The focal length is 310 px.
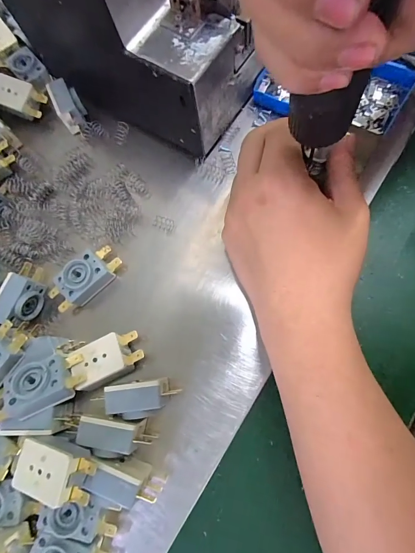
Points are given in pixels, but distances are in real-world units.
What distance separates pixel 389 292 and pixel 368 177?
95 mm

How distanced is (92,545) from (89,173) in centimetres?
27.4

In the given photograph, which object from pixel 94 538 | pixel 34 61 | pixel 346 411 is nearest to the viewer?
pixel 346 411

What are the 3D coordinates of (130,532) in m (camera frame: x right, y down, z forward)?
(-0.050, 0.167, 0.205)

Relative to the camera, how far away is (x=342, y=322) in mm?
173

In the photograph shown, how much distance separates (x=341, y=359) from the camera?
172 mm

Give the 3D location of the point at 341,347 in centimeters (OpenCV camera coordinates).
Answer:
(7.4, 3.9, 17.3)

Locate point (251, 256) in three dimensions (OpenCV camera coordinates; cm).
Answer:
(2.8, -1.3, 19.6)

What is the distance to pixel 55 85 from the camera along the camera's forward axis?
27.2cm

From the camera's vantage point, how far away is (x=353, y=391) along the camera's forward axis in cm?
16.8

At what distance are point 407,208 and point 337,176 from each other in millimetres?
103

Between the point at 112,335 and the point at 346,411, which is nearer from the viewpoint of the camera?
the point at 346,411

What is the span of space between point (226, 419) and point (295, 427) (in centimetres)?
4.9

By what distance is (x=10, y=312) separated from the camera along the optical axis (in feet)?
0.75

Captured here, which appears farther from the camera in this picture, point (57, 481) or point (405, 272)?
point (405, 272)

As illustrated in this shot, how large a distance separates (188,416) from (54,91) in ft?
0.94

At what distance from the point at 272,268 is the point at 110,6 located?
17.8 cm

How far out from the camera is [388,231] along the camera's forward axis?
0.26 meters

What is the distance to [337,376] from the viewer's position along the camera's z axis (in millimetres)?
170

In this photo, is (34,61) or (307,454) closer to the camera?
(307,454)

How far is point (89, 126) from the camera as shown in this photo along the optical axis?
0.28m

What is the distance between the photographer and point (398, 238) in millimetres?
254

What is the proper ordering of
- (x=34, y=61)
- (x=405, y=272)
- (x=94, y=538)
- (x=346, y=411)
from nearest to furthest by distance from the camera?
(x=346, y=411), (x=94, y=538), (x=405, y=272), (x=34, y=61)
